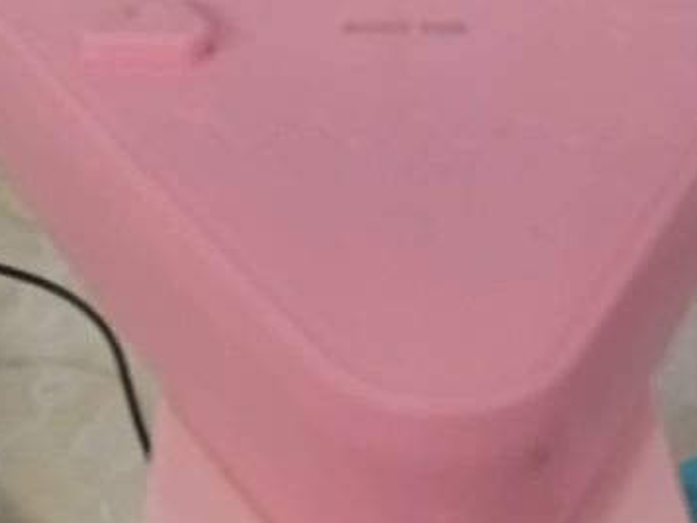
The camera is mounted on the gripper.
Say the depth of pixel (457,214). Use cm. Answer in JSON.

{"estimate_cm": 9.3}

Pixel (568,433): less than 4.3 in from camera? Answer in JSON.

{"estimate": true}

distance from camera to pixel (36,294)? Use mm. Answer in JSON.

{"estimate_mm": 392}

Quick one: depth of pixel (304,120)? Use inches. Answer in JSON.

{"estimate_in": 4.1}

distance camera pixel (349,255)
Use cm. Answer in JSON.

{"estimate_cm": 8.9}

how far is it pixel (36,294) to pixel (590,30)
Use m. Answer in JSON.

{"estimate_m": 0.314}

